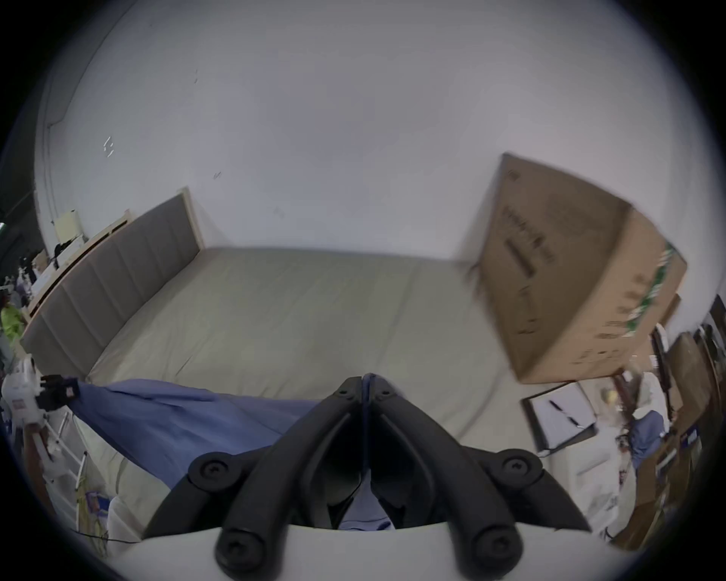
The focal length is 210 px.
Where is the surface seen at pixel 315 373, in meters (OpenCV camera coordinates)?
(-0.115, 0.202, 0.492)

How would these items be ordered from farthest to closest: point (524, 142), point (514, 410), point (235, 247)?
point (235, 247) > point (524, 142) > point (514, 410)

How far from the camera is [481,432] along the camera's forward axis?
36.3cm

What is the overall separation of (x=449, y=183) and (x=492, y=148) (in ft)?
0.747

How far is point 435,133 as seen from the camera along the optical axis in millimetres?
614

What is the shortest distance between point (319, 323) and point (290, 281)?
253 millimetres

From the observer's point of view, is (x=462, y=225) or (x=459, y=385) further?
(x=462, y=225)

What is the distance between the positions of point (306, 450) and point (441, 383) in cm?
49.9

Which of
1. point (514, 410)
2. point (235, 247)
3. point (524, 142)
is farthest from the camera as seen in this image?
point (235, 247)

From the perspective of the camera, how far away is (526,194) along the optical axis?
482 mm

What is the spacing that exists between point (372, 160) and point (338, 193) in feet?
0.643

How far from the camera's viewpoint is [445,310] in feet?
2.220

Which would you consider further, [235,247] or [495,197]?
[235,247]

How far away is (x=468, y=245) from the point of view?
2.817 ft

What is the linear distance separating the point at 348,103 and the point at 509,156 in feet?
2.080

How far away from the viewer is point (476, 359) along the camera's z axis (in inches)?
20.51

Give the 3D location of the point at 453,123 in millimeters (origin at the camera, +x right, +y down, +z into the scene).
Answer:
(326, -598, 574)

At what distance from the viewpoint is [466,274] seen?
852 mm

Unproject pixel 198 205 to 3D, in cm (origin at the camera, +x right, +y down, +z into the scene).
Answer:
(-93.6, -48.9, 93.3)

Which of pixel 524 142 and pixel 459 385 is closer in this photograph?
pixel 459 385

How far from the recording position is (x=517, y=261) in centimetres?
54.6

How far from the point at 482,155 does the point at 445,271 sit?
1.631ft

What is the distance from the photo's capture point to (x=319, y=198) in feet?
2.773
